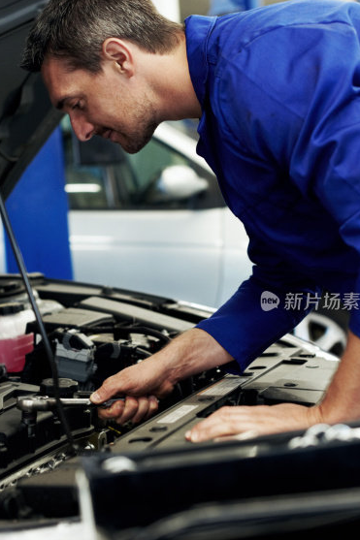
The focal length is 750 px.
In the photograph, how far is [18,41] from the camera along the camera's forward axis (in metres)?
2.04

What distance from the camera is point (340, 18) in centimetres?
130

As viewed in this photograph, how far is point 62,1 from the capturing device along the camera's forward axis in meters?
1.50

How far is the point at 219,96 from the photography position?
1.36 m

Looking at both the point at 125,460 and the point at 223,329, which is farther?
the point at 223,329

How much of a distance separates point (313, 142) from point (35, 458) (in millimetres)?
721

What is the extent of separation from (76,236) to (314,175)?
319cm

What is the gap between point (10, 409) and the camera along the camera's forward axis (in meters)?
1.40

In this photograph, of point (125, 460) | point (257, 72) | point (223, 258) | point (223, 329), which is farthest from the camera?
point (223, 258)

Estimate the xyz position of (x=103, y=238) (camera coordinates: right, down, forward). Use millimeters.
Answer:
(-430, -174, 4217)

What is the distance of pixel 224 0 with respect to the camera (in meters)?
3.75

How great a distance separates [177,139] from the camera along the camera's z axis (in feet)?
12.7

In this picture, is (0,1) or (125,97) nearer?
(125,97)

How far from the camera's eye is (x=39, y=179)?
3.80 meters

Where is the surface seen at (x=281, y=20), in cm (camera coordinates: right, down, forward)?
(17, -42, 131)

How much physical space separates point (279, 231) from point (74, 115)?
478mm

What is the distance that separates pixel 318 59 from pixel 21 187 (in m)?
2.78

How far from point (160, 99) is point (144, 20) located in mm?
150

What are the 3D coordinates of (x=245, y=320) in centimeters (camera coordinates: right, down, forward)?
(15, 12, 174)

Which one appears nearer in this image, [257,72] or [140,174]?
[257,72]

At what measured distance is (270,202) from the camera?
146 cm

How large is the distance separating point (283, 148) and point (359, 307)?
301 mm

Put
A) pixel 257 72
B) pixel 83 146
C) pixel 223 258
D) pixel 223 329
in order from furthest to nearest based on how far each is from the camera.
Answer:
pixel 223 258 > pixel 83 146 > pixel 223 329 > pixel 257 72
